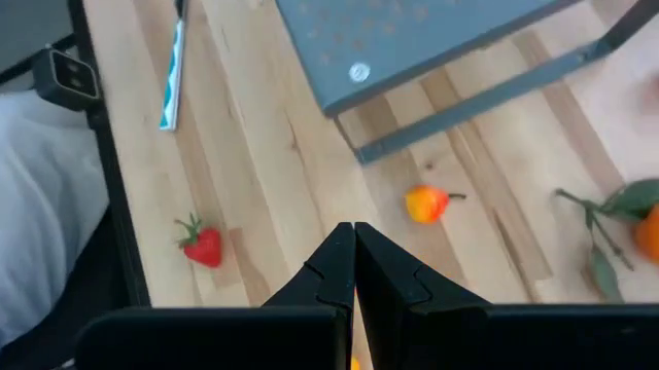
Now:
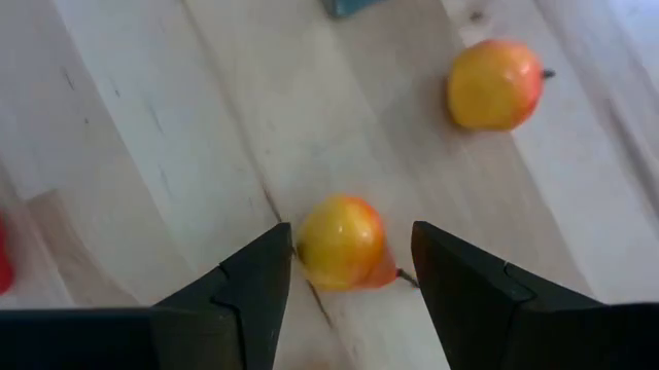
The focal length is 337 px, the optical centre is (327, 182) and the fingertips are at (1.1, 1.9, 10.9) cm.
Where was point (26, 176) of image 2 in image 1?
[230, 220]
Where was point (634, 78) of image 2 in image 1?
[511, 201]
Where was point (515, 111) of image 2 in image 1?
[430, 217]
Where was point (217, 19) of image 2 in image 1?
[312, 161]
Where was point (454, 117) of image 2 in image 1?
[410, 216]
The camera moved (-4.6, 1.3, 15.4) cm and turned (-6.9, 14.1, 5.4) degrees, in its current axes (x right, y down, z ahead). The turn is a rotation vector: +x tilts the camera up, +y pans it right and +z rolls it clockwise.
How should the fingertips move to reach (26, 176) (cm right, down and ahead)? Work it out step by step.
Same point in image 1: (230, 220)
Lens distortion: small
With the camera's turn undone = (230, 220) rotated by (6.9, -14.1, -5.4) degrees = (135, 195)
Disparity in x = 135 - 26 = 109 px
Pixels from centre = 135 - 327 = -192 px
Depth = (focal length * move right - pixels from centre * move ahead) / disparity = (337 * (-4.6) - (-192) * 15.4) / 109 = (-1550.2 - (-2956.8)) / 109 = 1406.6 / 109 = 12.9 cm
Right of the camera: about -11.7 cm
Down from the camera: about -0.2 cm
Offset = (right, down, depth) - fingertips = (-11.7, -0.2, 12.9) - (1.1, 1.9, 10.9) = (-12.8, -2.1, 2.0) cm
Between the fingers? no
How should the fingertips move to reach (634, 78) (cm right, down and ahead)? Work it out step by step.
Same point in image 1: (511, 201)
Lens distortion: small
With the camera's turn undone = (511, 201) rotated by (6.9, -14.1, -5.4) degrees = (414, 148)
Disparity in x = 414 - 634 = -220 px
Pixels from centre = 414 - 327 = 87 px
Depth = (focal length * move right - pixels from centre * move ahead) / disparity = (337 * (-4.6) - 87 * 15.4) / (-220) = (-1550.2 - 1339.8) / (-220) = -2890 / (-220) = 13.1 cm
Right of the camera: about 12.1 cm
Down from the camera: about -4.1 cm
Offset = (right, down, depth) - fingertips = (12.1, -4.1, 13.1) - (1.1, 1.9, 10.9) = (11.0, -6.0, 2.2) cm
Between the fingers? no
